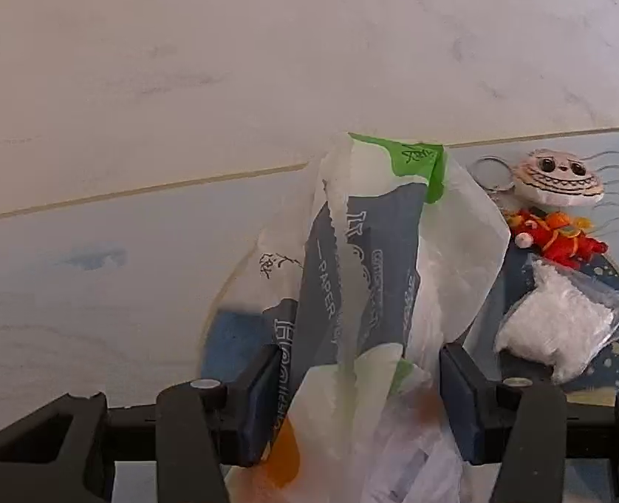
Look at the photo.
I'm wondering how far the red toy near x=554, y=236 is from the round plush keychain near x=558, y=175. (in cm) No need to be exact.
3 centimetres
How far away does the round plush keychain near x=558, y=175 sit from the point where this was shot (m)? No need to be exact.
0.28 metres
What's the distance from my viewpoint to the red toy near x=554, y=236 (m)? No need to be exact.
0.29 metres
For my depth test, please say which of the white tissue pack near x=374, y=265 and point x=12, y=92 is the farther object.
point x=12, y=92
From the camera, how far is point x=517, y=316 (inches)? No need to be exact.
10 inches
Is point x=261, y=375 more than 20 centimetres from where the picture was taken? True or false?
false
